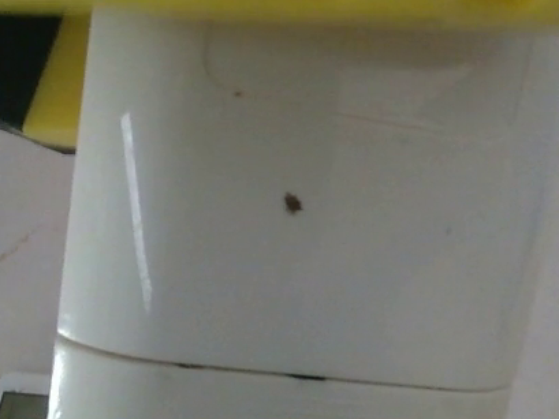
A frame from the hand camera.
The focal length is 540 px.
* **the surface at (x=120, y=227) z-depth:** 5.7 cm
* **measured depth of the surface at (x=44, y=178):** 49.9 cm
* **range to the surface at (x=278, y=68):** 5.4 cm
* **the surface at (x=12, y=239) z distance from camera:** 46.0 cm
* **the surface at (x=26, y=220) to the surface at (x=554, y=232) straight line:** 45.2 cm
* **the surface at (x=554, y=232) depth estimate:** 44.7 cm
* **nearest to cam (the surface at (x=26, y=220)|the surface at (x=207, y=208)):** the surface at (x=207, y=208)
